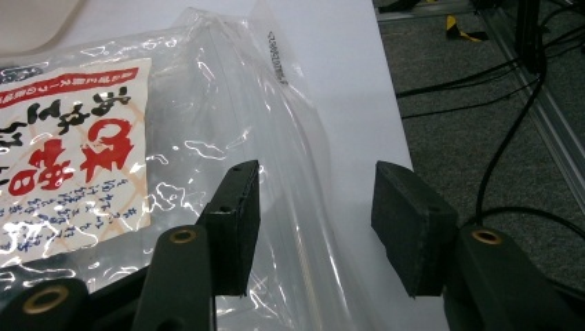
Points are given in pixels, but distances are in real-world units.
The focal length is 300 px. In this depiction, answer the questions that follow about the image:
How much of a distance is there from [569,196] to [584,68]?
459 mm

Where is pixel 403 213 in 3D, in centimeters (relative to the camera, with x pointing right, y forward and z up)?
(3.0, 7.9, -1.2)

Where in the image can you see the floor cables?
(509, 137)

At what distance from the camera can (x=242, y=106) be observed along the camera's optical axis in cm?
15.2

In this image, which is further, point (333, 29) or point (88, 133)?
point (333, 29)

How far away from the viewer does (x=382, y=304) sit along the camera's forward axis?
4.03 inches

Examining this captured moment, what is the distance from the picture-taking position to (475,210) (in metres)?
0.76

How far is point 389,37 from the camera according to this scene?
1.09m

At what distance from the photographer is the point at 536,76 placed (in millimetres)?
932

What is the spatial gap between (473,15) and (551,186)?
0.67m

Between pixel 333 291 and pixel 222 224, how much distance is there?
56 mm

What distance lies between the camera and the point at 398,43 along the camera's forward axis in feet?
3.51

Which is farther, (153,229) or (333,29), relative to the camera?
(333,29)

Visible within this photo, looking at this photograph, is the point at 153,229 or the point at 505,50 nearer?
the point at 153,229

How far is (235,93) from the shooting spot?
15.7 cm

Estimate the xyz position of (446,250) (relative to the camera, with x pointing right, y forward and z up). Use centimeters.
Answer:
(3.7, 7.1, -2.0)

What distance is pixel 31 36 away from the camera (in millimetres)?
194

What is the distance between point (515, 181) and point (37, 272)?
3.211ft
